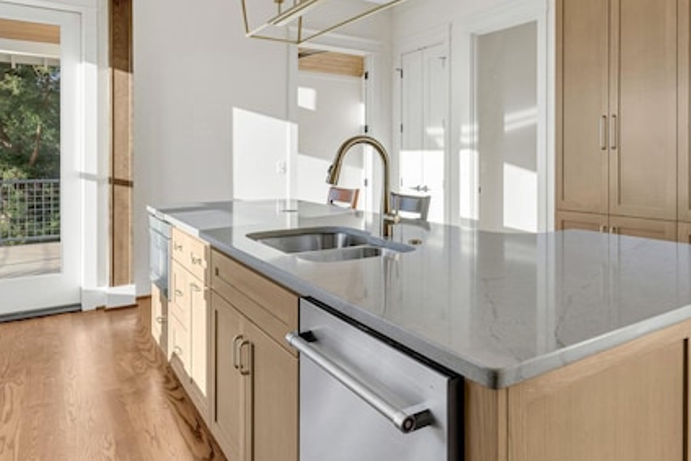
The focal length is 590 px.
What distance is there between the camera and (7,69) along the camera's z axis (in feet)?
14.5

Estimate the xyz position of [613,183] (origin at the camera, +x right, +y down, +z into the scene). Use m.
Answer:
(1.46, -0.26, 3.10)

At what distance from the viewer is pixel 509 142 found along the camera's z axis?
5184 mm

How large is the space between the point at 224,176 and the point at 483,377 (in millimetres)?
4796

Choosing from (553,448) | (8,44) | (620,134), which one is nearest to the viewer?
(553,448)

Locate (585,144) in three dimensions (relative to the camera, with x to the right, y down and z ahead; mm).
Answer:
(1374, -493, 3264)

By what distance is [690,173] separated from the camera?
2710mm

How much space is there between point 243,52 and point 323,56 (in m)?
1.97

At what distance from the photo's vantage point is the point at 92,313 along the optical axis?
4673 mm

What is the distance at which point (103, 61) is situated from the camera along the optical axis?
15.5 ft

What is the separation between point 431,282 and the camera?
1248 mm

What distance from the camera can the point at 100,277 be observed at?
189 inches

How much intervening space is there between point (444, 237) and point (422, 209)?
0.81 metres

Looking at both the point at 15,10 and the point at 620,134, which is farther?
the point at 15,10

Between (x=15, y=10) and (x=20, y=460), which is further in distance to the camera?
(x=15, y=10)

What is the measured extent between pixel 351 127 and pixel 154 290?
456 cm

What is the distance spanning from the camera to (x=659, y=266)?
1357mm

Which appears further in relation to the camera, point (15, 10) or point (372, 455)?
point (15, 10)

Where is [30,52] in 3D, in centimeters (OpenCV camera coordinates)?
(-224, -127, 451)

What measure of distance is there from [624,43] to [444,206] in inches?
106

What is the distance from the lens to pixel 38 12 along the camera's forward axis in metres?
4.53

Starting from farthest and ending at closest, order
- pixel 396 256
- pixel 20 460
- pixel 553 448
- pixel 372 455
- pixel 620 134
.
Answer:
pixel 620 134
pixel 20 460
pixel 396 256
pixel 372 455
pixel 553 448

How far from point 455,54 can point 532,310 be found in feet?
15.4
